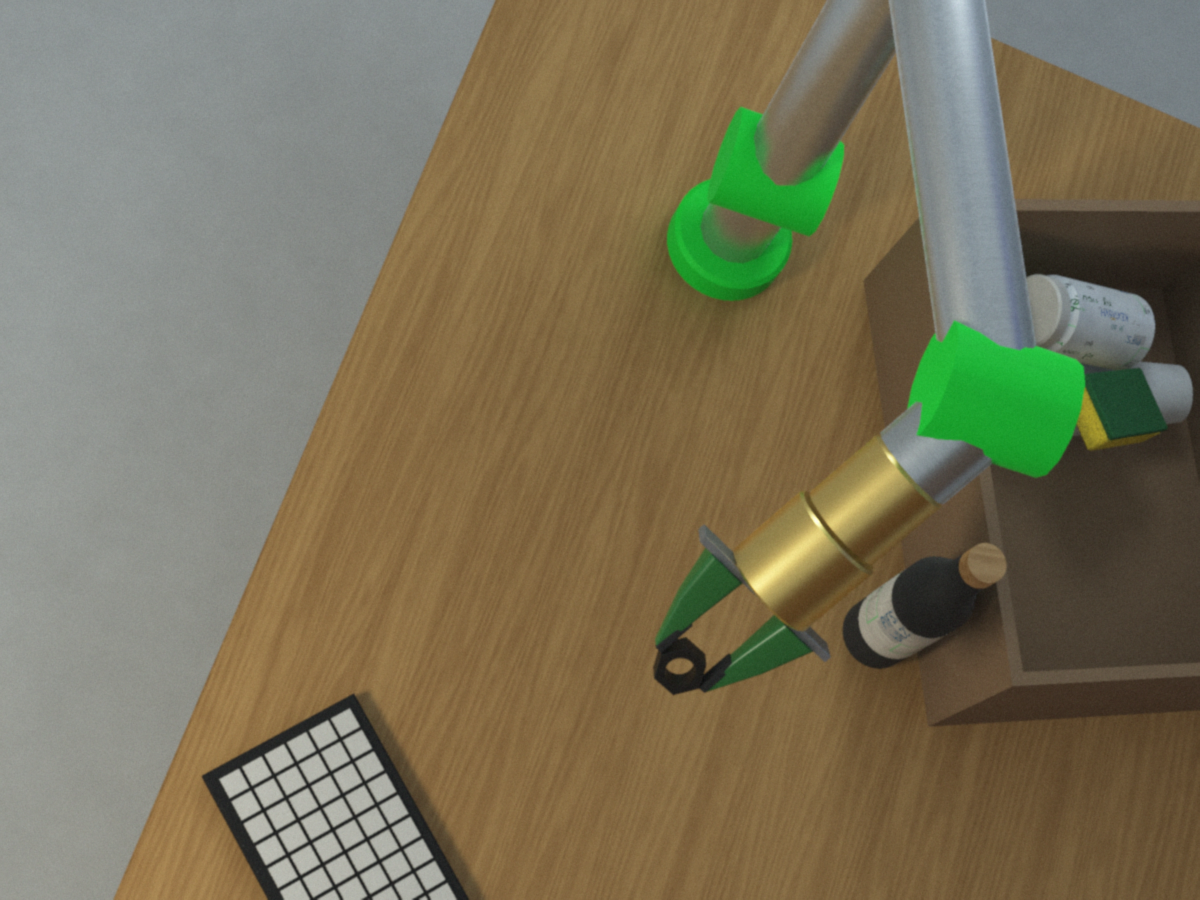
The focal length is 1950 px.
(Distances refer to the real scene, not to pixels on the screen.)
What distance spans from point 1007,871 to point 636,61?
0.772 meters

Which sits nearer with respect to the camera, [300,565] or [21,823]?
[300,565]

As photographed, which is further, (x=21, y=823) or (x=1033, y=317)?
(x=21, y=823)

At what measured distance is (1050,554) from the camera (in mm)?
1691

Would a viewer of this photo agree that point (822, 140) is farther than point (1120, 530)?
No

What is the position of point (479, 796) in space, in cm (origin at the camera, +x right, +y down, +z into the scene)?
(-9.4, 27.0, 152.1)

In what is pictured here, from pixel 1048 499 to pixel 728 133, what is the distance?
432mm

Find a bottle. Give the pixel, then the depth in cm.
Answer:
(919, 606), 148.8 cm

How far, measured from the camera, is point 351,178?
234.2cm

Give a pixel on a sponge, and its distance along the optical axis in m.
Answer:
(1118, 410), 1.607 m

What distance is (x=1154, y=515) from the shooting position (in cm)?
172.5

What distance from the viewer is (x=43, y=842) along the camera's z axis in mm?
2031

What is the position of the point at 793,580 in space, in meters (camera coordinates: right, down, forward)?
(0.126, 0.085, 1.271)

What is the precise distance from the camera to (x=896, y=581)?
152.3 cm

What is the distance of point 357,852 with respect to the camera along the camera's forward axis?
1.470m

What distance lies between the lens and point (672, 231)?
66.38 inches

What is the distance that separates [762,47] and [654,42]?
102 mm

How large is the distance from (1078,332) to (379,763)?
66.0 centimetres

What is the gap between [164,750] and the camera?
2.087 m
